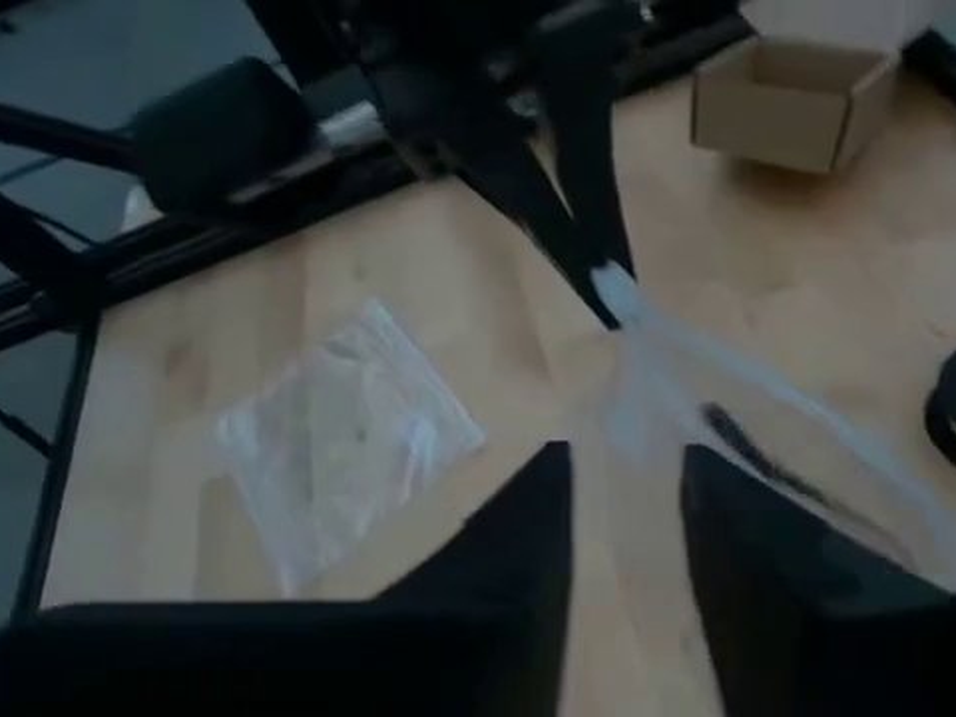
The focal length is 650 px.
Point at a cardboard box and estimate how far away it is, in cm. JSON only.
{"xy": [793, 96], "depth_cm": 40.0}
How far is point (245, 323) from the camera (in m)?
0.527
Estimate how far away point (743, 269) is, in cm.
43.4
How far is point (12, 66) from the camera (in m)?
2.898
